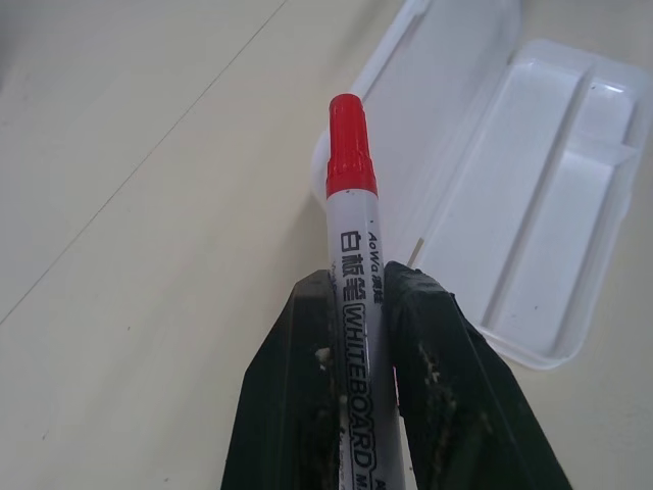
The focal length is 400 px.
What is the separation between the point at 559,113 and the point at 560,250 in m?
0.11

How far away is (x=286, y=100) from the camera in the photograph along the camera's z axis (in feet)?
1.03

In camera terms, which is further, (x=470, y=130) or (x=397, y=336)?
(x=470, y=130)

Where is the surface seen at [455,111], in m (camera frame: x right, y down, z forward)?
(0.088, -0.092, 0.274)

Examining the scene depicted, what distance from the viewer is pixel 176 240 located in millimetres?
274

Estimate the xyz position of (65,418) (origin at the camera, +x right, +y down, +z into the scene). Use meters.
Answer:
(-0.151, 0.100, 0.231)

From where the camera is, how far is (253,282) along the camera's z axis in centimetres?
25.4

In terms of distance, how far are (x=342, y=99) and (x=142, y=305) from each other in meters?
0.20

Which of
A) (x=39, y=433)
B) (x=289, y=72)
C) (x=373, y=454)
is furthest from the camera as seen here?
(x=289, y=72)

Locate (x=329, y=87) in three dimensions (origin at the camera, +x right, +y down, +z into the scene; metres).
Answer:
(0.002, -0.124, 0.313)

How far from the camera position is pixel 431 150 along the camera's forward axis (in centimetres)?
26.7

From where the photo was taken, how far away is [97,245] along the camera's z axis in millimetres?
278

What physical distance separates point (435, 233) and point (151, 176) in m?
0.21

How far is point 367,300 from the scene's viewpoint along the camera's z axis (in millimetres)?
89

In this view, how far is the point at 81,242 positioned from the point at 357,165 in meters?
0.25

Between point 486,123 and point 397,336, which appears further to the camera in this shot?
point 486,123

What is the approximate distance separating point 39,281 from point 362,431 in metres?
0.28

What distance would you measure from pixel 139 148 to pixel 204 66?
9.1 cm

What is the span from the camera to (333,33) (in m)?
0.34

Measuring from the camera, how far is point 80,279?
0.27 metres

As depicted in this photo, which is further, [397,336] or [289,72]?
[289,72]

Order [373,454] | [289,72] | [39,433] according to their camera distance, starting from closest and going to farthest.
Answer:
1. [373,454]
2. [39,433]
3. [289,72]

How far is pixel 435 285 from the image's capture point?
0.08 m
